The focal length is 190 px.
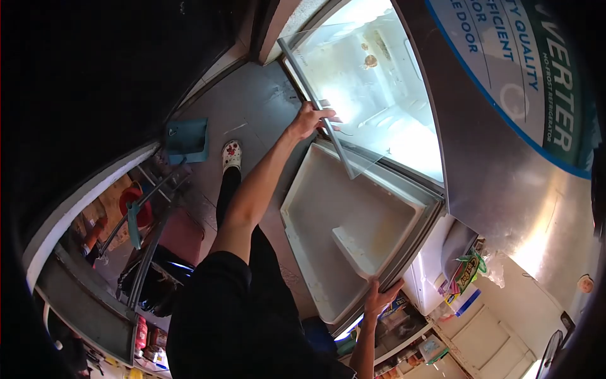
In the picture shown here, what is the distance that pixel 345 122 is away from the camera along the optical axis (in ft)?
3.139

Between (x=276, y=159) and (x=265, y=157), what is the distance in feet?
0.088

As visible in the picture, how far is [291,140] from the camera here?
446 mm

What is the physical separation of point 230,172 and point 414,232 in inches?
35.74

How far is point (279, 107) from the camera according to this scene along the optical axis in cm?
96.2

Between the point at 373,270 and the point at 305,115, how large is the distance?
1.424ft

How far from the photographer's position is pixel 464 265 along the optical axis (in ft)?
1.378

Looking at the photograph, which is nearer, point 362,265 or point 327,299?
point 362,265

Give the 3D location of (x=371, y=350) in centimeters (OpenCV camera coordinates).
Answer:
(15.5, 40.4, 35.9)

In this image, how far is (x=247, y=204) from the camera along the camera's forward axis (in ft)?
1.193

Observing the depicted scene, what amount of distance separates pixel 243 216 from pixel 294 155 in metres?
0.870

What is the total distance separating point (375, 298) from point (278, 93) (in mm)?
1024

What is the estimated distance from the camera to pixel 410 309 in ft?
4.731

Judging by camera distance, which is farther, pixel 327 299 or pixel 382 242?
pixel 327 299

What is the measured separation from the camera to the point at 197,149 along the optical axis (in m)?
0.854

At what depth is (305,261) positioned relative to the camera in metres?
0.773

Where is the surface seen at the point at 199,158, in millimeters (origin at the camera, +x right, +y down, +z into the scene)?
(-577, -179, 871)

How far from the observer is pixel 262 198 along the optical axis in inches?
15.11

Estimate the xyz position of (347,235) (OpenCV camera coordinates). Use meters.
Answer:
(0.119, 0.139, 0.623)

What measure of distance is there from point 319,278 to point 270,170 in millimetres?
496
